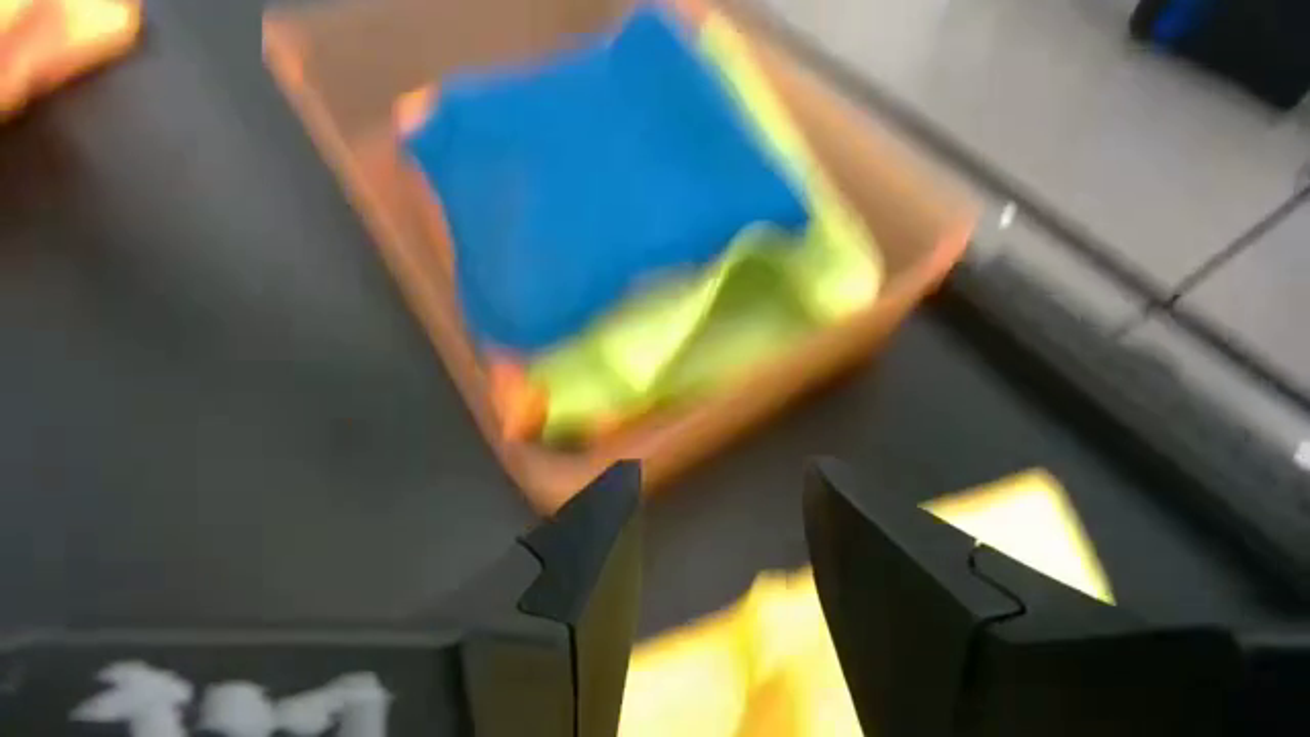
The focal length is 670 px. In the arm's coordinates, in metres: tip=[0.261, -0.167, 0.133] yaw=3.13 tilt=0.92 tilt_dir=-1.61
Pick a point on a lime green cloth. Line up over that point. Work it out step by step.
Lime green cloth: pixel (707, 330)
Going straight down, the gripper lands at: (673, 642)
Error right in the picture ~ 0.010 m
Error up in the picture ~ 0.100 m
Picture right, in the arm's axes = (cos(yaw), sin(yaw)) = (cos(3.13), sin(3.13)) = (-1.000, 0.012)
Picture up, in the arm's axes = (-sin(yaw), cos(yaw)) = (-0.012, -1.000)
Move = error right * picture right + error up * picture up = 0.010 * (-1.000, 0.012) + 0.100 * (-0.012, -1.000) = (-0.011, -0.100) m
Target = tip + move = (0.261, -0.167) + (-0.011, -0.100) = (0.250, -0.267) m
Distance to move = sqrt((-0.011)**2 + (-0.100)**2) = 0.101 m
Already lined up (within 0.02 m)? 0.101 >= 0.02, so no
